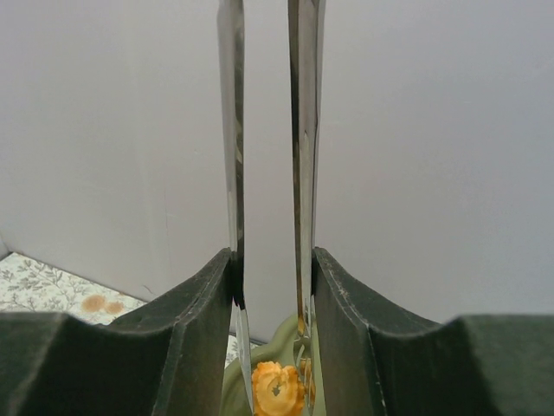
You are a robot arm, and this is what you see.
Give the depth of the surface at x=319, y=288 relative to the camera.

11.6 cm

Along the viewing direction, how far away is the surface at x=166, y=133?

40.6 cm

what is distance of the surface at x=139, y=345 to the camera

4.5 cm

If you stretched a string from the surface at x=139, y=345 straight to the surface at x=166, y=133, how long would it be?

39.4 cm

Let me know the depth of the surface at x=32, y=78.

43.0 cm

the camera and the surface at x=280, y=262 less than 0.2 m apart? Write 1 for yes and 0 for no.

0

